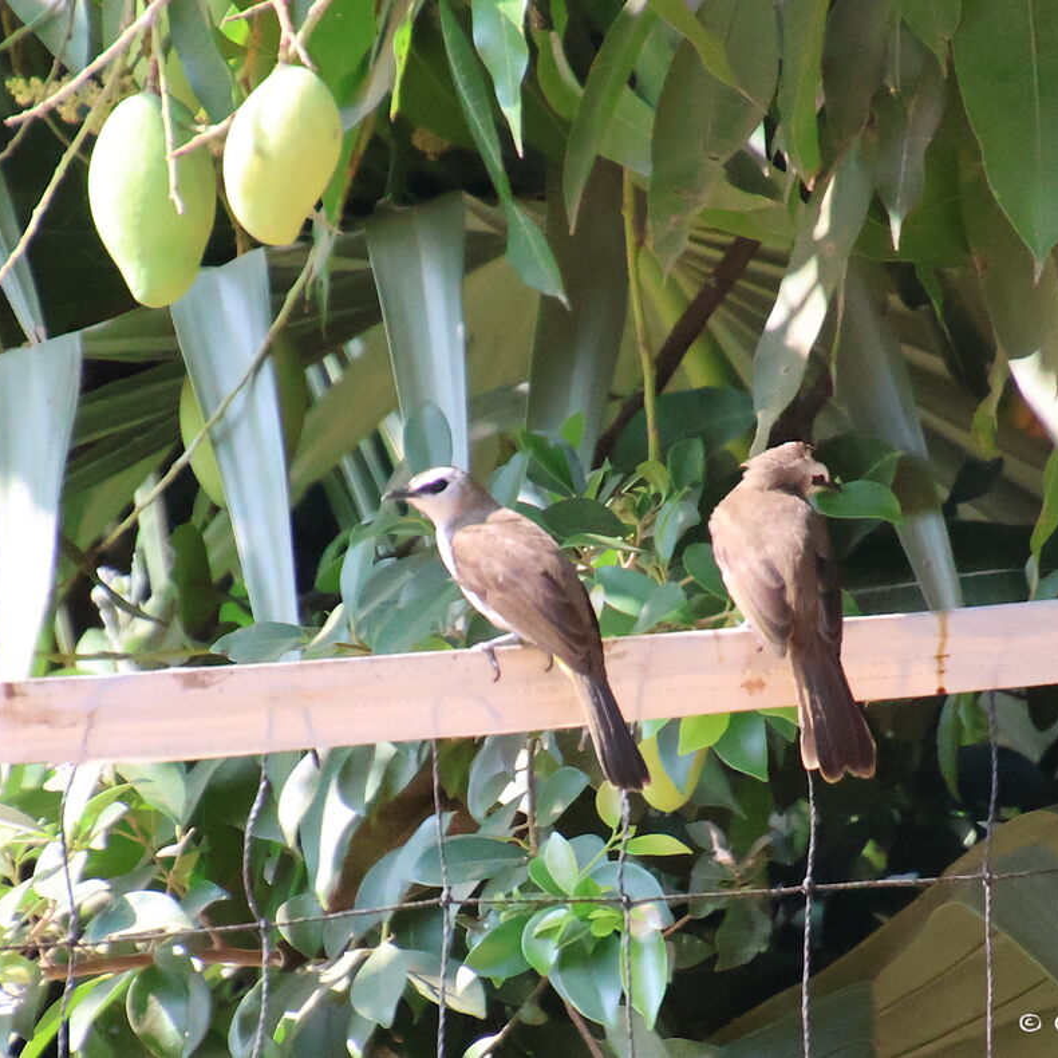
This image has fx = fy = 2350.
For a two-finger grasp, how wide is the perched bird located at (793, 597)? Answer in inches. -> around 2 inches
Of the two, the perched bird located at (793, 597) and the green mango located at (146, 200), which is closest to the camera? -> the green mango
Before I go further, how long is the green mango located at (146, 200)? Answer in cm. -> around 9 centimetres
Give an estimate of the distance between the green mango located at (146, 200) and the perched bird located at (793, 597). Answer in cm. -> around 51 centimetres
